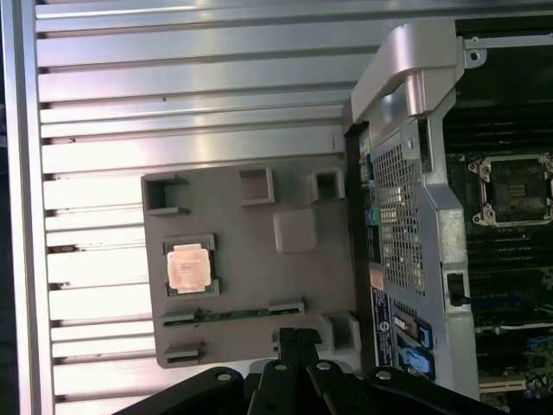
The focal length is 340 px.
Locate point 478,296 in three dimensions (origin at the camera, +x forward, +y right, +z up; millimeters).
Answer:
(359, 215, -89)

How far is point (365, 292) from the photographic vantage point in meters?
0.362

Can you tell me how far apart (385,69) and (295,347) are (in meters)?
0.191

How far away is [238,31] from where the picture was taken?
379 mm

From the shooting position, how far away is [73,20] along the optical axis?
14.82 inches

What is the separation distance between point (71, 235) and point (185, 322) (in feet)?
0.520

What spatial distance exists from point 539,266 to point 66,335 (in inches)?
20.11

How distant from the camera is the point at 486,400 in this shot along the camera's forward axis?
14.03 inches

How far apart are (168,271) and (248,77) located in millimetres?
226

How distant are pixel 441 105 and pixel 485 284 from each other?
22.7 cm

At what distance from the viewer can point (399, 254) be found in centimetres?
27.4

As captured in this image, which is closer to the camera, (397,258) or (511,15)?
(397,258)

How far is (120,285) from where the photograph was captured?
0.366m

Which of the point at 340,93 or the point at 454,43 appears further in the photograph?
the point at 340,93

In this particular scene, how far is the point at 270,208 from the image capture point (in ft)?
1.204

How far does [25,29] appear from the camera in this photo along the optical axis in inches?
14.73

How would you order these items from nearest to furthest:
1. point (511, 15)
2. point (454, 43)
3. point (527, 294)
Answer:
point (454, 43) < point (527, 294) < point (511, 15)

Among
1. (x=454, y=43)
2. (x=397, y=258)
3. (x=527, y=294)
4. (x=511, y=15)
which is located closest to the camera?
(x=454, y=43)

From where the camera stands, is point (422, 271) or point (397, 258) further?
point (397, 258)

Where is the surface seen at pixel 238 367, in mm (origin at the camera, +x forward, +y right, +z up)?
(360, -39, -163)

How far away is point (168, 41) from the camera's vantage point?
37.7 cm

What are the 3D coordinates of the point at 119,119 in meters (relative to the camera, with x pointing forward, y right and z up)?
(0.374, -0.171, 0.102)

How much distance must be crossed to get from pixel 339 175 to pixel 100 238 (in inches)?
10.28
